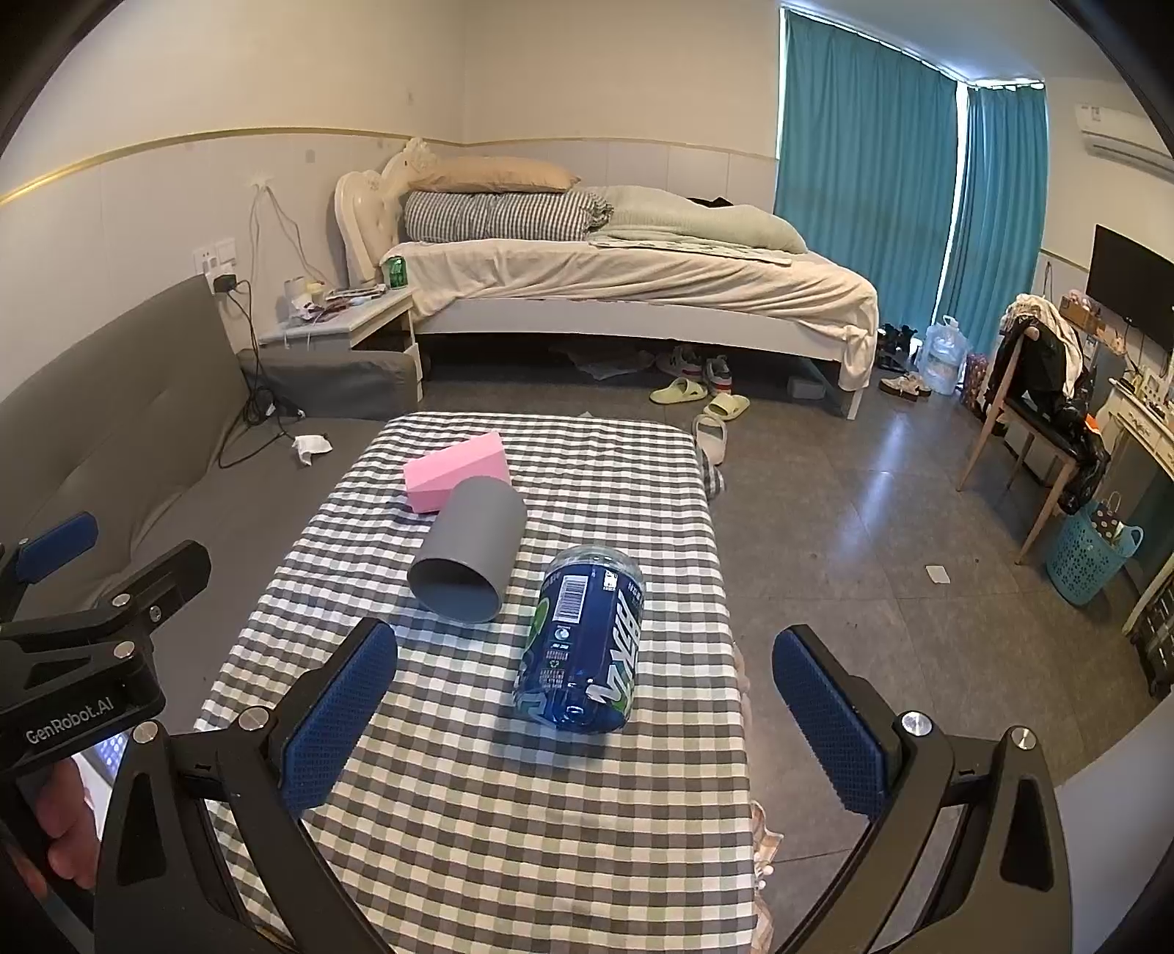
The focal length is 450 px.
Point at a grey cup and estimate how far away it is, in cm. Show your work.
Location: (483, 511)
Edge pixels: (445, 616), (491, 478)
Size in the image = sqrt((491 - 445)^2 + (616 - 478)^2) = 145 px
True size ≈ 11.5 cm
Depth = focal length * true size / size in the image = 450 * 11.5 / 145 = 35.7 cm
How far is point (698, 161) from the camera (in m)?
2.360
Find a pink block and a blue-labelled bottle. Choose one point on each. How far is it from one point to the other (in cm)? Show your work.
Pink block: at (430, 478), depth ≈ 39.4 cm
Blue-labelled bottle: at (577, 677), depth ≈ 22.5 cm
Gap across the image ≈ 17.5 cm
Depth gap = 39.4 - 22.5 = 16.9 cm
Total distance = sqrt(gap across the image^2 + depth gap^2) = sqrt(17.5^2 + 16.9^2) = 24.3 cm
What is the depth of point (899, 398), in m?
1.961
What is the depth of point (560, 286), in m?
1.555
